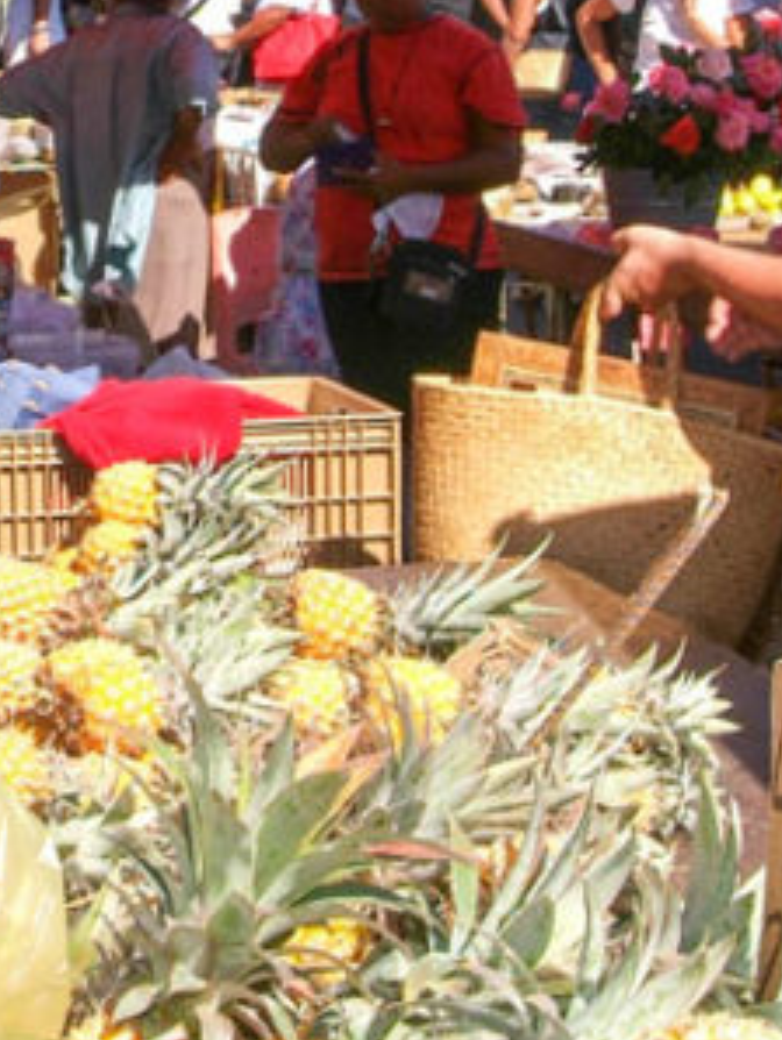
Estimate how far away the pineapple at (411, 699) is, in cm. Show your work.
Opposite edges: (363, 699), (461, 699)
Actual span ~ 12.7 cm
Span in pixels = 461 - 363 = 98 px
Focal length ~ 2520 px
Depth = focal length * actual span / span in pixels = 2520 * 12.7 / 98 = 326.6 cm
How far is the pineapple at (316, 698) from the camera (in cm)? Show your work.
Opposite edges: (268, 694), (354, 694)
Actual span ~ 11.3 cm
Span in pixels = 354 - 268 = 86 px
Depth = focal length * actual span / span in pixels = 2520 * 11.3 / 86 = 331.1 cm
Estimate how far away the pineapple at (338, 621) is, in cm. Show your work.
Opposite edges: (337, 570), (337, 661)
Actual span ~ 12.9 cm
Span in pixels = 661 - 570 = 91 px
Depth = focal length * actual span / span in pixels = 2520 * 12.9 / 91 = 357.2 cm
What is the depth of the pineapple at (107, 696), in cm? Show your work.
Opposite edges: (49, 696), (164, 696)
Actual span ~ 15.1 cm
Span in pixels = 164 - 49 = 115 px
Depth = focal length * actual span / span in pixels = 2520 * 15.1 / 115 = 330.9 cm
